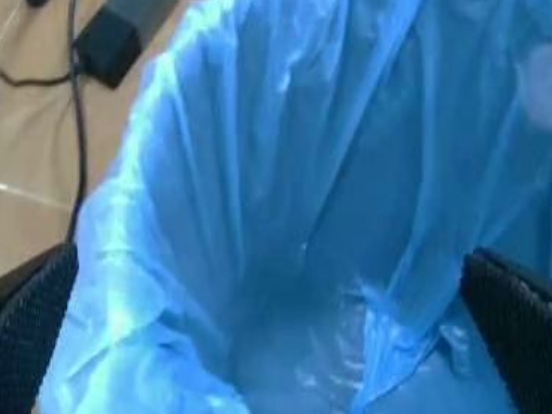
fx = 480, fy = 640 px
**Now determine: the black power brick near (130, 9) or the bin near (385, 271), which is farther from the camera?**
the black power brick

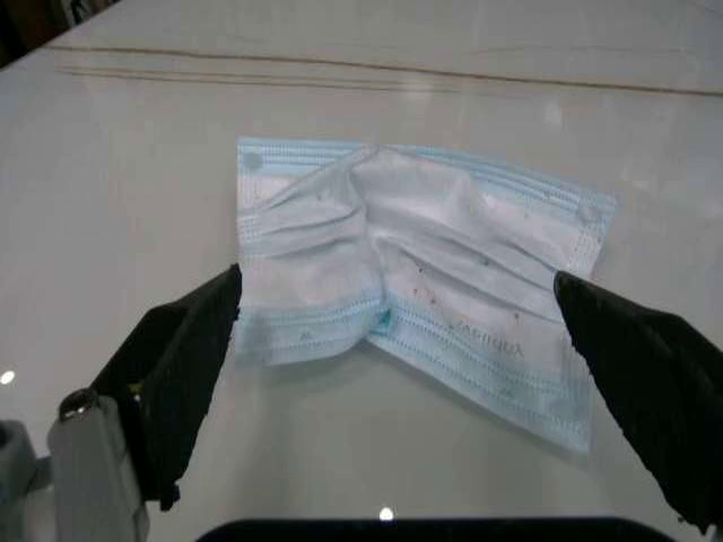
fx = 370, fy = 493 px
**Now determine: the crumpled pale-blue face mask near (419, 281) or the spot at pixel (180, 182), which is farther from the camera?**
the spot at pixel (180, 182)

